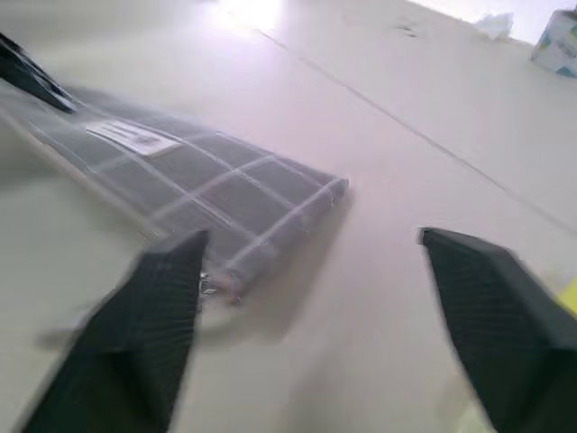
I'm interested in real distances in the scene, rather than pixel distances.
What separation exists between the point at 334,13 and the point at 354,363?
56.6 cm

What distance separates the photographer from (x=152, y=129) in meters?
0.213

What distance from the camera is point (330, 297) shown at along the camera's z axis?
16.6 centimetres

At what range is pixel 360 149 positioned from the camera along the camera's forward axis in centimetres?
27.0

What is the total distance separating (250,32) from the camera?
0.453m

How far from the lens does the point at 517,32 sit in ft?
1.698

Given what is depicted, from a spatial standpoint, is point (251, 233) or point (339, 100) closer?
point (251, 233)

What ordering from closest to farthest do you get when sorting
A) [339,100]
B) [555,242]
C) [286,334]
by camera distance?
[286,334]
[555,242]
[339,100]

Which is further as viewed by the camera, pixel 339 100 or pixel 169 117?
pixel 339 100

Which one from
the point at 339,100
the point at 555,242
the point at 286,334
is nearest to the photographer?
the point at 286,334

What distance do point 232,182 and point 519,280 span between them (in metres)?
0.140

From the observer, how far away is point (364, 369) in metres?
0.141

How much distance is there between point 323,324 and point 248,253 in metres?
0.045

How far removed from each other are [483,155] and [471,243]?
0.759 ft

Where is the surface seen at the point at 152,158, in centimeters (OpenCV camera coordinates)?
(-6.8, -3.0, 18.4)

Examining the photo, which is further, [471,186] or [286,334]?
[471,186]

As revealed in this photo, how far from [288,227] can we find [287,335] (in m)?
0.049

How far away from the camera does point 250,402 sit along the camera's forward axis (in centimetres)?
12.6

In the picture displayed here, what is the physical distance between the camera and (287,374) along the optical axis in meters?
0.136

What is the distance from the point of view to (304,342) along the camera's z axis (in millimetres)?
147

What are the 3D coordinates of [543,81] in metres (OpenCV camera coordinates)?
(0.296, -0.155, 0.404)

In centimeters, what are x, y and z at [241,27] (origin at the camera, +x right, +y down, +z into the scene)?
(-5.7, -24.8, 46.5)

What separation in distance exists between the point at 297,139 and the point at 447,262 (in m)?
0.199
